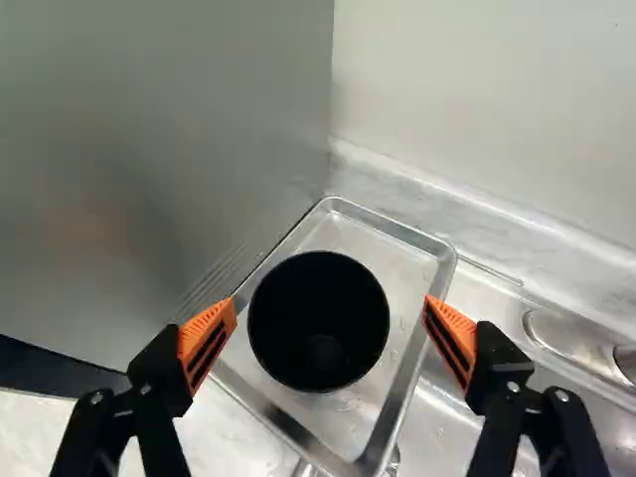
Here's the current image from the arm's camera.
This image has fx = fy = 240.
Question: Of point [594, 335] and point [87, 203], which one is farther from the camera?
Answer: point [594, 335]

Question: Quick check: how far is point [408, 146] from point [87, 203]?
Answer: 36.2 cm

Question: Could you estimate how far point [462, 284] is from the camera?
Answer: 36.0 cm

Question: What's the camera's distance to point [429, 96]?
Answer: 29.7 cm

Question: closer one? point [541, 412] / point [443, 150]
Answer: point [541, 412]

